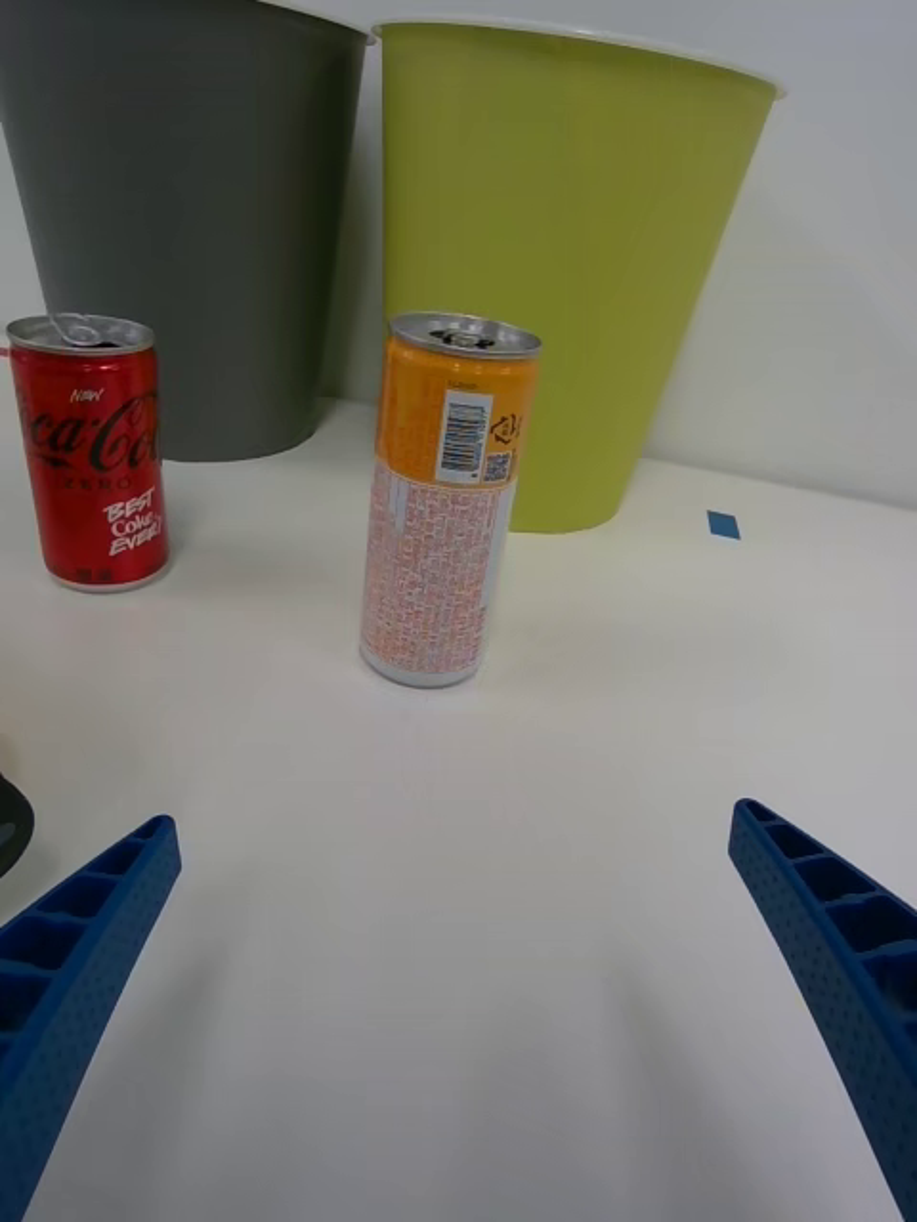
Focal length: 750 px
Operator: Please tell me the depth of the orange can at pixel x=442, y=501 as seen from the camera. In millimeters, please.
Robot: about 251 millimeters
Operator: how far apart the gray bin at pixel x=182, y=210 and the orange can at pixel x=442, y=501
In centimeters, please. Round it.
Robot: about 24 centimeters
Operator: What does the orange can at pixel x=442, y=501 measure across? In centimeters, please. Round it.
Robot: about 5 centimeters
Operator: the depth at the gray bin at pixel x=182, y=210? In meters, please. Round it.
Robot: about 0.37 meters
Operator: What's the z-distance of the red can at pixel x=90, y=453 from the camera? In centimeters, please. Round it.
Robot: about 29 centimeters
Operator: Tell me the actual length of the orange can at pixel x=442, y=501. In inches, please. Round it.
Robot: about 5 inches
